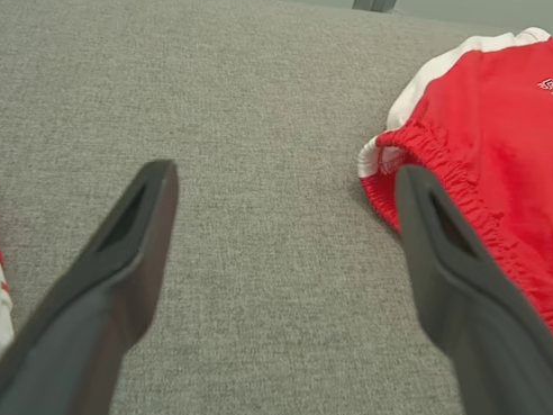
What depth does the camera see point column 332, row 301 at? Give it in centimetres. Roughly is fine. around 22 cm
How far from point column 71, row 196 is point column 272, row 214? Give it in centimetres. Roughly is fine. around 9 cm
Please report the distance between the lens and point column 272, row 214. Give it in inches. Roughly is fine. around 10 in
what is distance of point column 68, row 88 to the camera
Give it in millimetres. around 276 mm
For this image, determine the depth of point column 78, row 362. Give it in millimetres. around 71 mm
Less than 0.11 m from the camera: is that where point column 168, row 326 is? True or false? false
